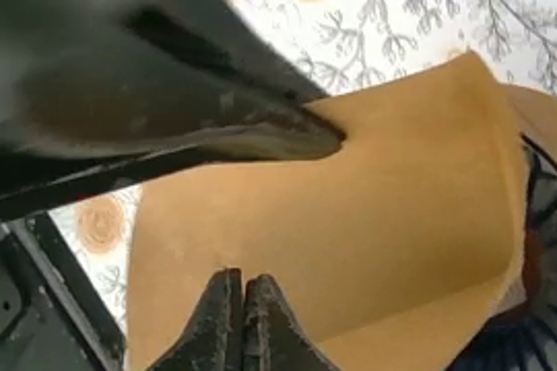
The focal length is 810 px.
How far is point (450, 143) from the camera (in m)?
0.191
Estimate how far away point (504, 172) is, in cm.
19.0
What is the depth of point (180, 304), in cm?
20.2
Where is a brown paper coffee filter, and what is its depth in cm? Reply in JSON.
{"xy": [388, 240], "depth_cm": 19.4}
